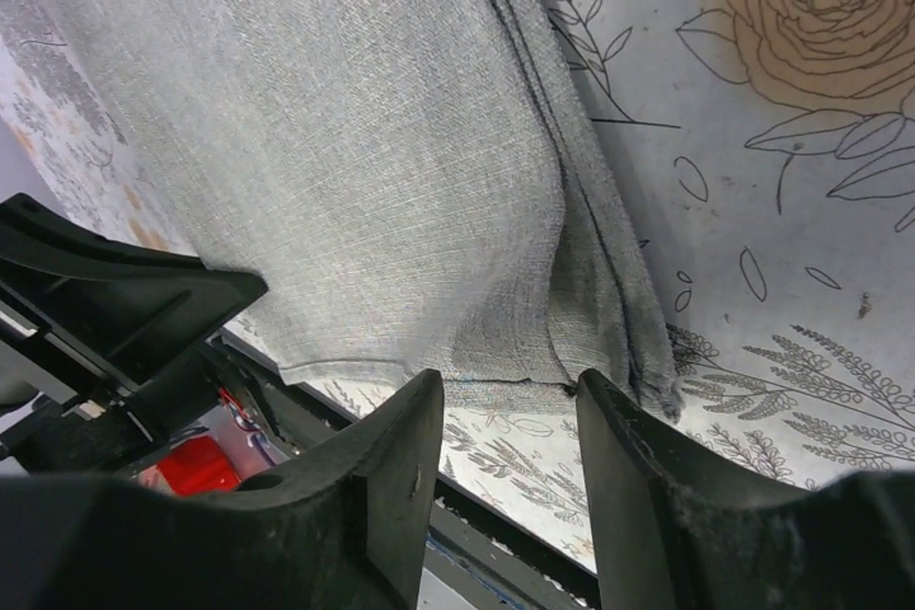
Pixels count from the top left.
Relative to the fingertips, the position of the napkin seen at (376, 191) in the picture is higher.
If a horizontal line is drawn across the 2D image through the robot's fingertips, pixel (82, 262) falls above it.
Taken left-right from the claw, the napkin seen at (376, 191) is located 2 in left.
